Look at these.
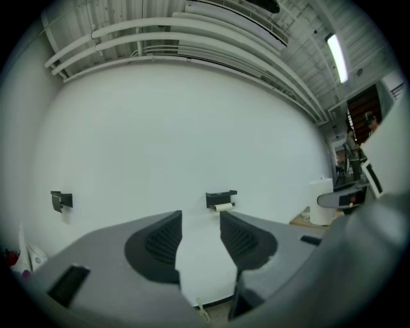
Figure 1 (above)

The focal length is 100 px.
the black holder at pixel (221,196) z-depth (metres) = 0.58
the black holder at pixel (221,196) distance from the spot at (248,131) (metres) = 0.61
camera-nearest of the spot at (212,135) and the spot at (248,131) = spot at (212,135)
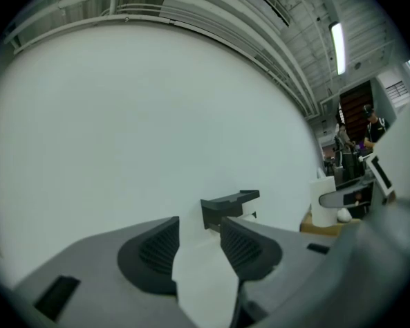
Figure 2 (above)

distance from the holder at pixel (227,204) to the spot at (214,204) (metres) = 0.03
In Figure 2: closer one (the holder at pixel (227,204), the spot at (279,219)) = holder at pixel (227,204)
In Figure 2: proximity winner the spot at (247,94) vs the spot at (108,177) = spot at (108,177)
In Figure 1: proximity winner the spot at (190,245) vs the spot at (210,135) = spot at (190,245)
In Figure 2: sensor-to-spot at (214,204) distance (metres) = 0.25
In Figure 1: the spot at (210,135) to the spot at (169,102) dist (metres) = 0.41
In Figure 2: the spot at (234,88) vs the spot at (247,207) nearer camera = spot at (247,207)
